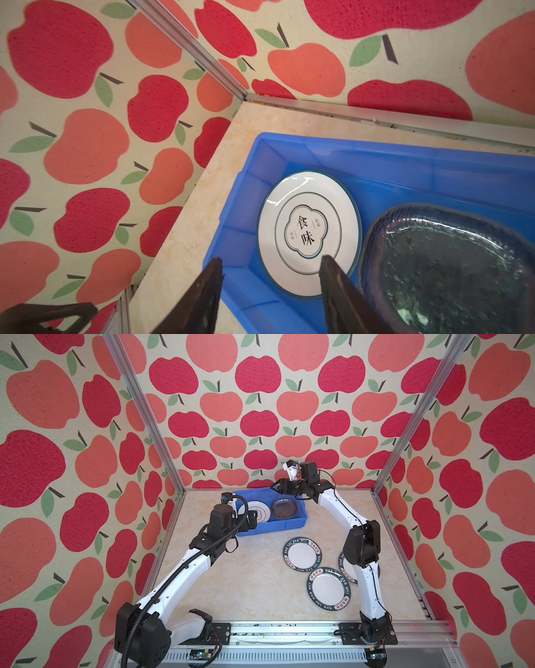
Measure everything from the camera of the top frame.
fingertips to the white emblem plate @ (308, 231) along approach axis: 15.5 centimetres
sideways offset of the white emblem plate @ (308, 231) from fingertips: 6.3 centimetres to the right
